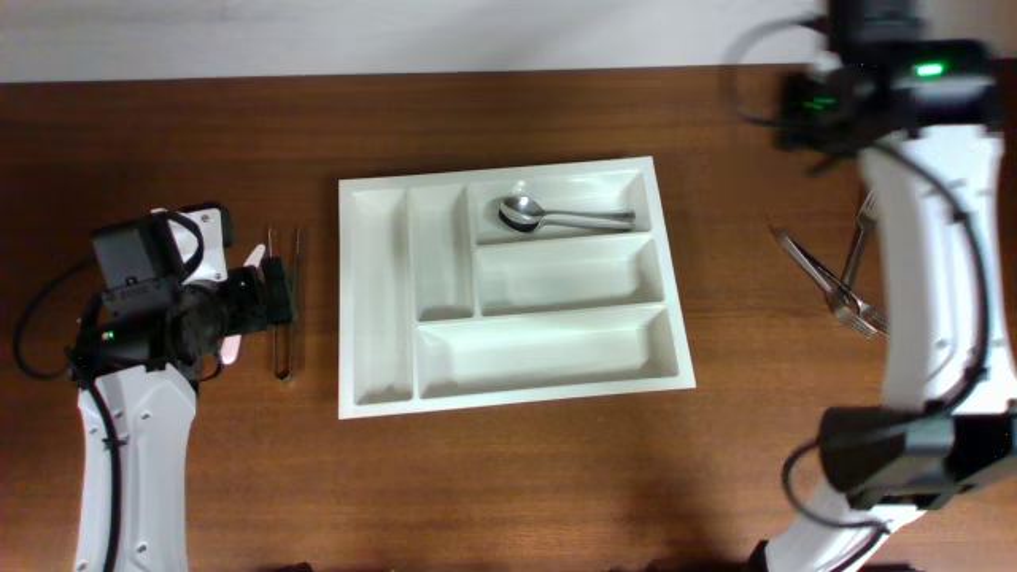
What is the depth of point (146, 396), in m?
0.491
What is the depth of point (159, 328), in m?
0.527
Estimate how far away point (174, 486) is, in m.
0.475
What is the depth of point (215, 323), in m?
0.648
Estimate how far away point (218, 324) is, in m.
0.656
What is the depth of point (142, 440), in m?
0.471
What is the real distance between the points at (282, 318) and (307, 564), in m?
0.243
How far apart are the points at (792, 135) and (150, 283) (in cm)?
55.6
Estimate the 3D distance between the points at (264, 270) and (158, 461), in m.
0.286
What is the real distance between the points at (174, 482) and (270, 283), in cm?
27.4
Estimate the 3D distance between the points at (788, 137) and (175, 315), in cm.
53.4
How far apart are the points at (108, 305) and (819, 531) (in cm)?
59.5
